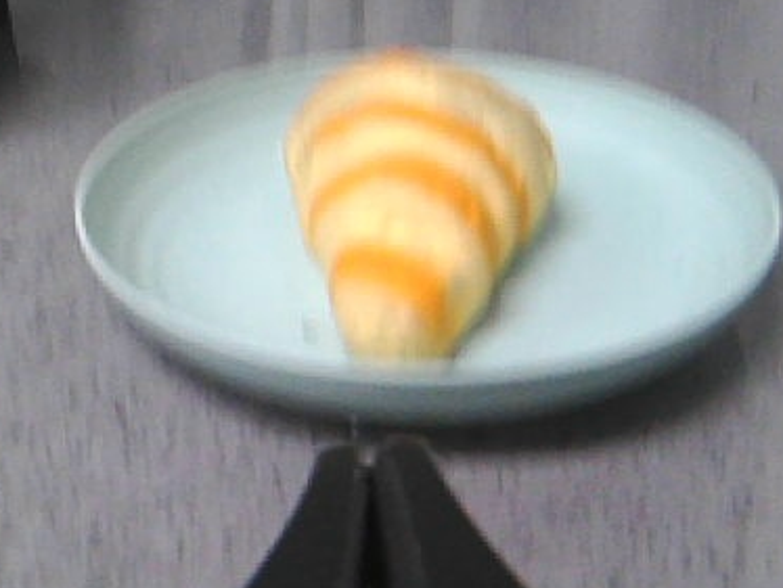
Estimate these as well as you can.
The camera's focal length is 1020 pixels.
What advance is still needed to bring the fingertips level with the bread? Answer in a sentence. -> The along-axis distance from the fingertips to the bread works out to 170 millimeters.
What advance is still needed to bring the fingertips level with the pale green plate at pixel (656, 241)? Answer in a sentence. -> The along-axis distance from the fingertips to the pale green plate works out to 197 millimeters.
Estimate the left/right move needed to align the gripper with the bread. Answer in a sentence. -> The side offset from the fingertips to the bread works out to 13 millimeters right.
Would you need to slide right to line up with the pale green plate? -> Yes
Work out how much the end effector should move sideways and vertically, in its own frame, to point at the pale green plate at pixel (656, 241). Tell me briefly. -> Move 88 millimeters right and 41 millimeters down.
